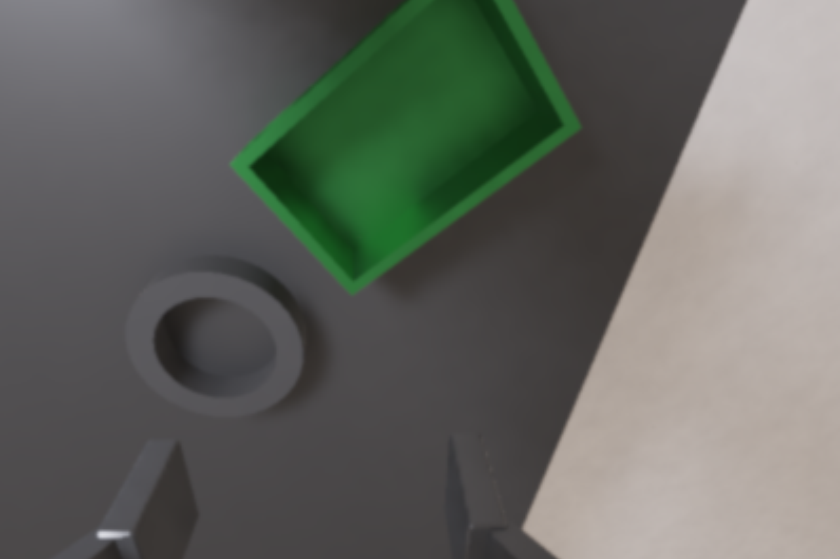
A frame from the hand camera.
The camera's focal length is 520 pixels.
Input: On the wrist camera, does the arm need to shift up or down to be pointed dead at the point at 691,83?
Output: up
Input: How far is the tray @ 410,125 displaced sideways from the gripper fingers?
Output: right: 3.4 cm
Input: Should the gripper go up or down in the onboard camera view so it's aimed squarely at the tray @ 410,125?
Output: up
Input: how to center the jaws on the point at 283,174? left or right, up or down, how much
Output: left: 3.5 cm and up: 2.7 cm
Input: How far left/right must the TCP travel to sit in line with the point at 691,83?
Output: right: 18.4 cm
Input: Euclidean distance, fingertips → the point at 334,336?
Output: 23.1 cm
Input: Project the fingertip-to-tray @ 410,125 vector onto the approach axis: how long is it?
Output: 20.7 cm
